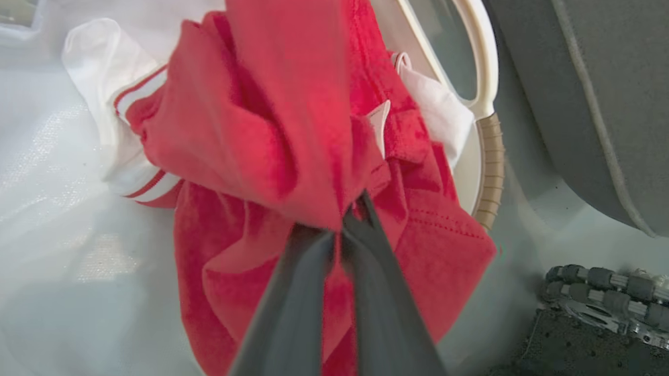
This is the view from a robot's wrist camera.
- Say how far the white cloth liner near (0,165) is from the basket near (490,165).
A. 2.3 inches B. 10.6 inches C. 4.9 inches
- B
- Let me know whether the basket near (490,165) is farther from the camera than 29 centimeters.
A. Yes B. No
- B
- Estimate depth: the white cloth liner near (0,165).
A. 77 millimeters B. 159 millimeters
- B
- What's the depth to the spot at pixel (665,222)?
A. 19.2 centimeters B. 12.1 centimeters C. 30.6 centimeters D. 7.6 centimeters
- C
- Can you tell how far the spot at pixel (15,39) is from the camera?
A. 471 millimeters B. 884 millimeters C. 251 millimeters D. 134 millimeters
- D
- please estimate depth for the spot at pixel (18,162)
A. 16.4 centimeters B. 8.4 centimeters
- A
